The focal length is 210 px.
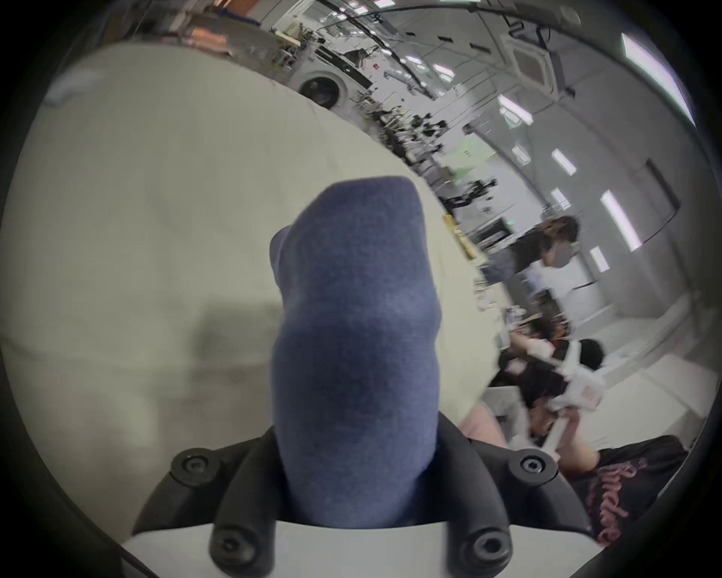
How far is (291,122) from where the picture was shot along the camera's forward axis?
15.50 inches

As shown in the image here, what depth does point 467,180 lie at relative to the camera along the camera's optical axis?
4551 mm

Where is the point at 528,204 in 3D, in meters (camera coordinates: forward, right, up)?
(4.229, 4.412, 2.253)

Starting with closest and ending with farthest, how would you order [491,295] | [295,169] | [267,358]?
[267,358] → [295,169] → [491,295]

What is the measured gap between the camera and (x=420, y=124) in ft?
14.823

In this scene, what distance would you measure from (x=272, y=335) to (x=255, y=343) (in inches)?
0.72

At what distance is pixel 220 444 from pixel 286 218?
250mm

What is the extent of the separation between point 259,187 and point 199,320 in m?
0.189

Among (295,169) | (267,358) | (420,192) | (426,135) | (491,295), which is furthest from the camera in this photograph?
(426,135)

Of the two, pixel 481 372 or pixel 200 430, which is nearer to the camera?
pixel 200 430

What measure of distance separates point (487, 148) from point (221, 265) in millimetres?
6252

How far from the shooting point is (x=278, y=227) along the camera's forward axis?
0.235 m

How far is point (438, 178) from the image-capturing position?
5.359 metres

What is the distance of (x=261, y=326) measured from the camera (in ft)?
0.567

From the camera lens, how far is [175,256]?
135 millimetres

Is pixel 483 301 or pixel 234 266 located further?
pixel 483 301

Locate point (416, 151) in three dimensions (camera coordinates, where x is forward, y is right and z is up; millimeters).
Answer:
(4566, 1390, 3498)

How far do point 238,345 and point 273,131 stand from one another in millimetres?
397

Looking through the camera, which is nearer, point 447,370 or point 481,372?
point 447,370

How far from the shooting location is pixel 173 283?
0.127 metres

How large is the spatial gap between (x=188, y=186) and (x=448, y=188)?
5.869 metres

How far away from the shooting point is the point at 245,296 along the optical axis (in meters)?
0.173

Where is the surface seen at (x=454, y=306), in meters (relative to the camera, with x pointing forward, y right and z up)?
(0.535, 0.247, -0.045)
